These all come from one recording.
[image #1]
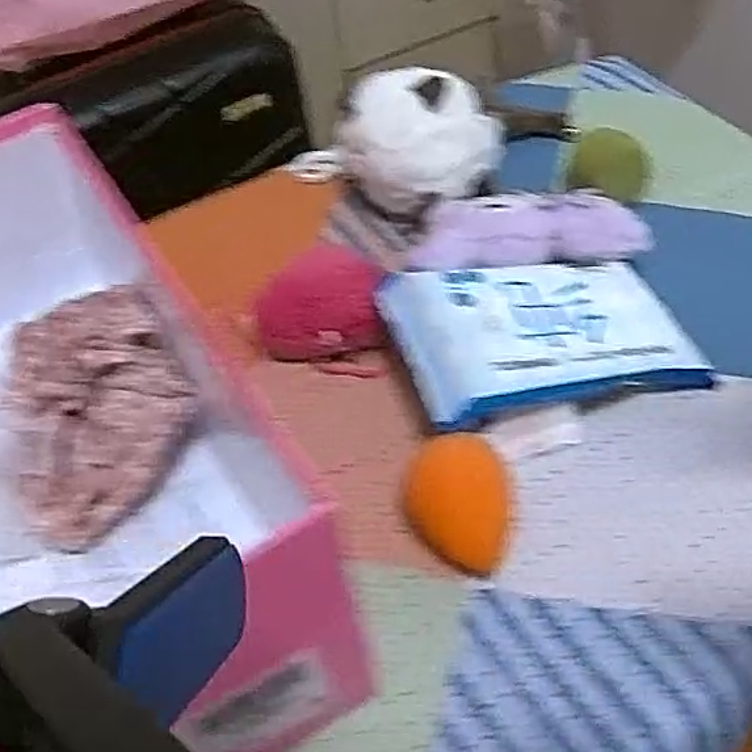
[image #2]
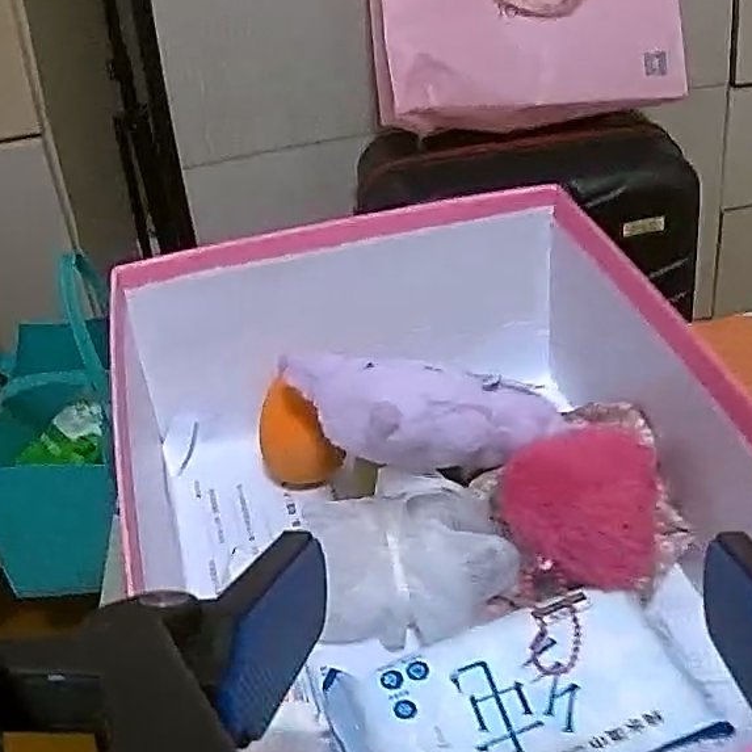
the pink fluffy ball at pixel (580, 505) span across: 2.4 inches
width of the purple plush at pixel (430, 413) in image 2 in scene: 1.6 inches
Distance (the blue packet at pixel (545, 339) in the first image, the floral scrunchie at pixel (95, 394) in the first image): 7.4 inches
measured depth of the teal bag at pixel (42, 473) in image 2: 34.8 inches
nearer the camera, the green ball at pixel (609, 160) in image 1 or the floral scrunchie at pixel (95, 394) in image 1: the floral scrunchie
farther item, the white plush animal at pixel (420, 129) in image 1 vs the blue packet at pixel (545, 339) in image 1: the white plush animal
